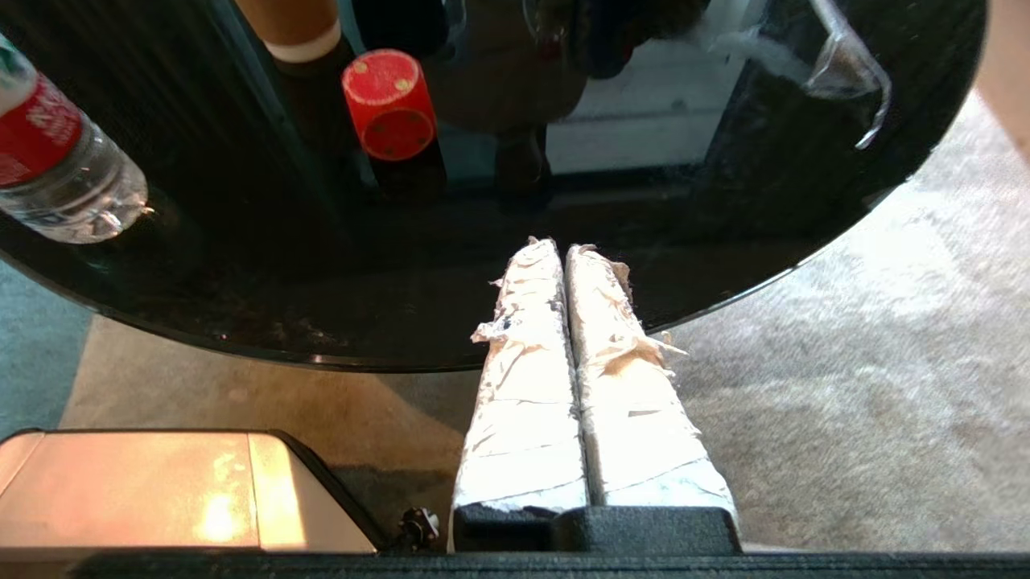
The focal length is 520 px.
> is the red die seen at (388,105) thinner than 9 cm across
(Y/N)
Y
